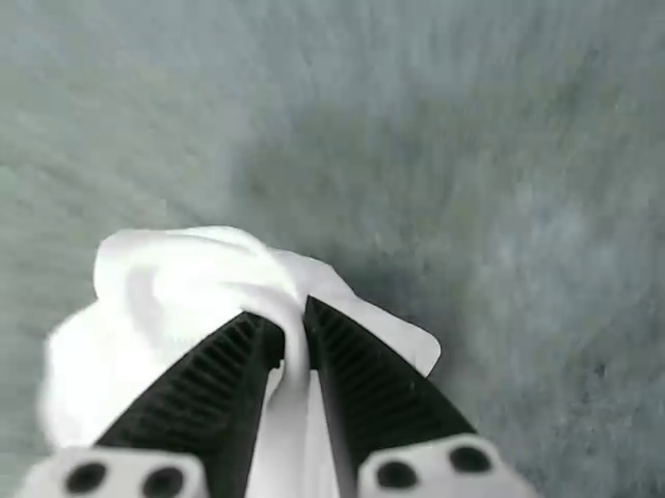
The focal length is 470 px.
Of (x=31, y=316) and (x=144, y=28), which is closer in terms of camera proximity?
(x=144, y=28)

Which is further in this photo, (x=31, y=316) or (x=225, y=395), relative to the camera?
(x=31, y=316)

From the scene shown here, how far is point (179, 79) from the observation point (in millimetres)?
199

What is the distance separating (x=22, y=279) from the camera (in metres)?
0.241

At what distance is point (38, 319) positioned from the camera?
24.8cm

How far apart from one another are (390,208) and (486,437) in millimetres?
124

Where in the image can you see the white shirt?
(156,301)

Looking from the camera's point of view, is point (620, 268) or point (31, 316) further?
point (31, 316)

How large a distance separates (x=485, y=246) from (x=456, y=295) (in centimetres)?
2.5

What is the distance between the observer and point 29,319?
0.818 feet

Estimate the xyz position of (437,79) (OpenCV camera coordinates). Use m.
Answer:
(0.044, -0.065, 0.185)

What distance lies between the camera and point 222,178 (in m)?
0.209

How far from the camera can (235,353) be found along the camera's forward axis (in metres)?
0.107

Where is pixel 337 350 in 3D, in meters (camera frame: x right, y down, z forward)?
(0.003, 0.025, 0.113)

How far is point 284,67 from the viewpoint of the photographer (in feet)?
0.629

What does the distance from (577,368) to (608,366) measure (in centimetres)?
1.3

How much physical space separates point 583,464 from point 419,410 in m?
0.188

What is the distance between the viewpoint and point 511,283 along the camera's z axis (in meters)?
0.207
